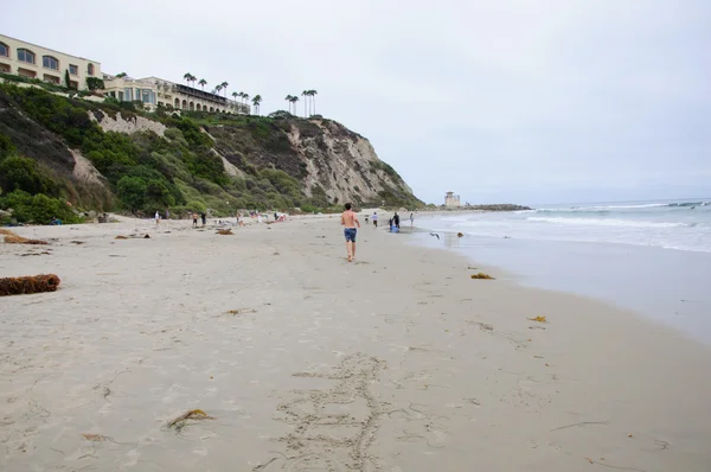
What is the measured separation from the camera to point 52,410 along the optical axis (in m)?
2.84

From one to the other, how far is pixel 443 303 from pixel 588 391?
328 centimetres

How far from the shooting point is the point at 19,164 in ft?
73.8

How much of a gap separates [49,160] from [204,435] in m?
33.1

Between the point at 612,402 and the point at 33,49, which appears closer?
the point at 612,402

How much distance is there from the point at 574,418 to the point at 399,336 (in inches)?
83.8

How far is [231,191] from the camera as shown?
139 ft

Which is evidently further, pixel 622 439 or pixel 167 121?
pixel 167 121

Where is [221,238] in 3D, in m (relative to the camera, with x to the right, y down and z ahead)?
(-5.69, 0.13, 18.05)

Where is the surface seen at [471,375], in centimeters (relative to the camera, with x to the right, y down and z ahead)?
(100, 121, 370)

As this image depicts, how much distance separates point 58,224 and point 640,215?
46336 millimetres

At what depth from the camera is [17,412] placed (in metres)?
2.80

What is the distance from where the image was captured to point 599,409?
121 inches

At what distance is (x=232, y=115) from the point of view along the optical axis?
3034 inches

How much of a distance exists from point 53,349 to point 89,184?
28196 mm

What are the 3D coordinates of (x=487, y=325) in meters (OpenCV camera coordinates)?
(1.66, 1.12, 5.36)

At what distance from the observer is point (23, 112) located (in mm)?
31422

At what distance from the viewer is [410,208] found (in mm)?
74312

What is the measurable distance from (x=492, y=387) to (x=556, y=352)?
1273 mm

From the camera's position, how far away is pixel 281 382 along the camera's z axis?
346 cm

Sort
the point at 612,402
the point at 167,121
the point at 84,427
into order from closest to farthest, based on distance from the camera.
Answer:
the point at 84,427, the point at 612,402, the point at 167,121

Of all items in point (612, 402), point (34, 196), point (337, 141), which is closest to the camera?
point (612, 402)

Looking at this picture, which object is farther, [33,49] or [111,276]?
[33,49]
